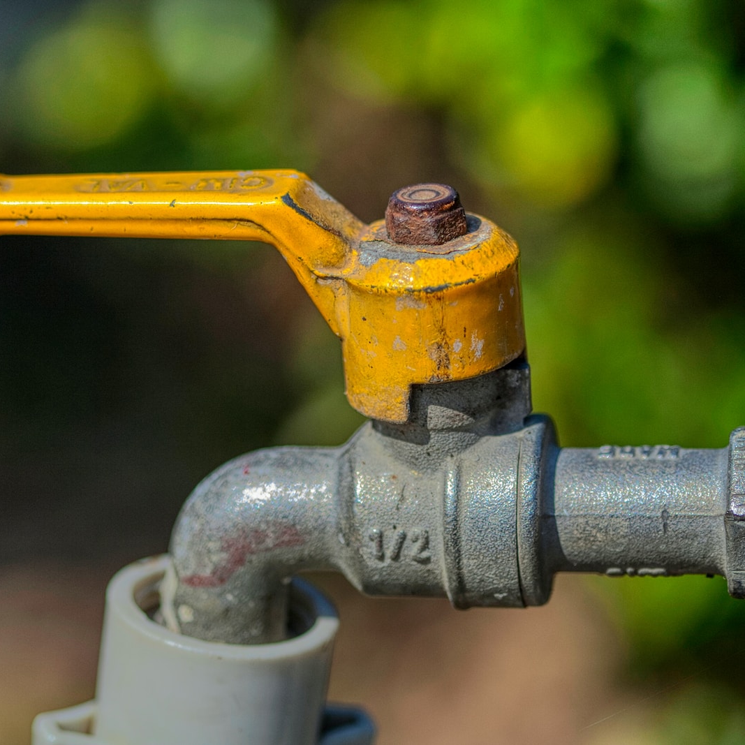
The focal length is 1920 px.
the galvanized pipe at x=639, y=510, width
[centimeters]
Answer: 1.8
the rusted nut on valve at x=424, y=214, width
[centimeters]
Answer: 1.1
Length of the straight line joining the galvanized pipe at x=639, y=510 and the yellow handle grip at x=275, y=210, in centimeters?
Answer: 6.7
How far back from the lens is the yellow handle grip at x=275, y=210, in centimeters?
Answer: 27.4
what depth is the galvanized pipe at x=639, y=510 at
[centimeters]
Answer: 27.0
